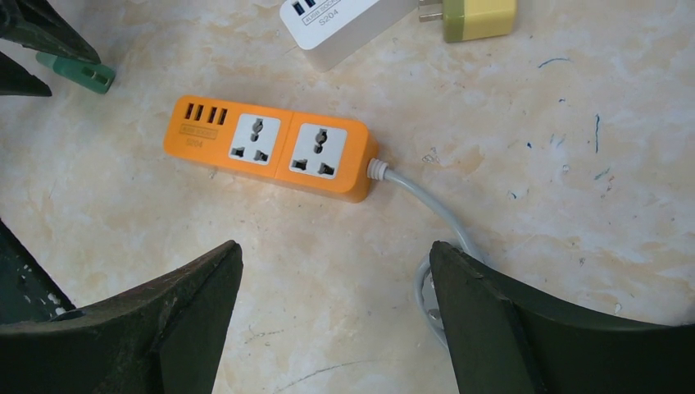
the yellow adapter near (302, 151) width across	0.050 metres
